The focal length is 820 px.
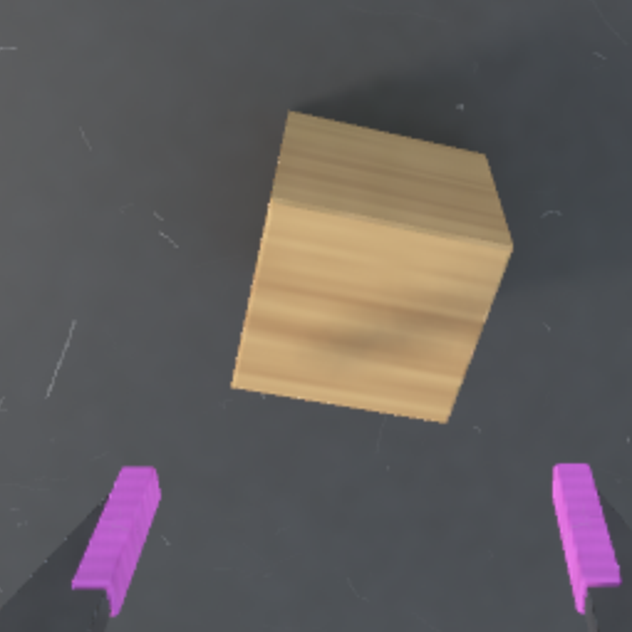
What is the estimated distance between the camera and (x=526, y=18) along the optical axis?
165 millimetres

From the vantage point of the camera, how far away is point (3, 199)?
0.647 ft

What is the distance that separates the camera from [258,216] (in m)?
0.20

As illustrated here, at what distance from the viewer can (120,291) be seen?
0.693ft

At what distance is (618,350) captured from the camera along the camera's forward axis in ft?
0.71

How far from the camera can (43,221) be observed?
0.657 ft
